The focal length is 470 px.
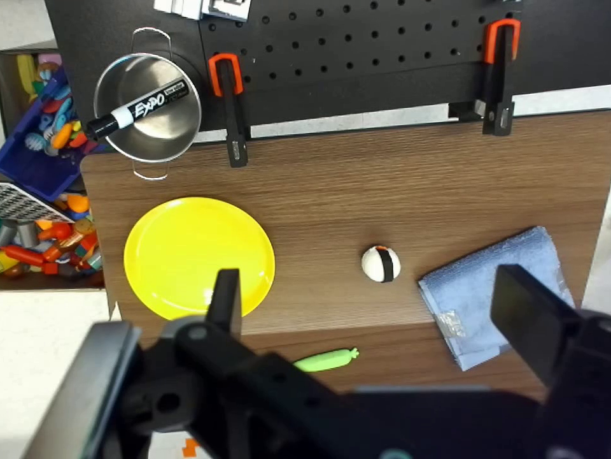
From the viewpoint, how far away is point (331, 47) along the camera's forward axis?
451mm

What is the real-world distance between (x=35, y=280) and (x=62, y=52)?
3.659 feet

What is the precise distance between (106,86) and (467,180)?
0.419m

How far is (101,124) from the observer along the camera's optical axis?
1.413 feet

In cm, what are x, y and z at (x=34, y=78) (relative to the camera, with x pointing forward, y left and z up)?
(114.5, 67.6, 37.8)

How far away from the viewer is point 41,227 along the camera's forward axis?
1.330 meters

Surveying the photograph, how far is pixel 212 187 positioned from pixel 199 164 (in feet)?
0.101

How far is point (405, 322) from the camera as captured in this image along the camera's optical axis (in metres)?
0.667

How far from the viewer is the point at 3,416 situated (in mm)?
1859

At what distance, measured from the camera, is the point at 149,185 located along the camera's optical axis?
1.805ft

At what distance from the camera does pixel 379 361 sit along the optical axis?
69.7cm

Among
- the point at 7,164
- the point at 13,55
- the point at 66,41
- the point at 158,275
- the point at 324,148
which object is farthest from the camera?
the point at 13,55

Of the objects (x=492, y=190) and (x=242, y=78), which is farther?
(x=492, y=190)

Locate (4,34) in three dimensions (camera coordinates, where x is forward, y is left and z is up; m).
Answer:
(1.162, 0.763, 0.496)

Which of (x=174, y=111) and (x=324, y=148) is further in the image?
(x=324, y=148)

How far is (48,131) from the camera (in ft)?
3.457

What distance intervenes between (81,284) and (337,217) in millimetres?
1017

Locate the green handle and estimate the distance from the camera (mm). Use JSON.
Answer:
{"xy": [327, 361], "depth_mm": 682}
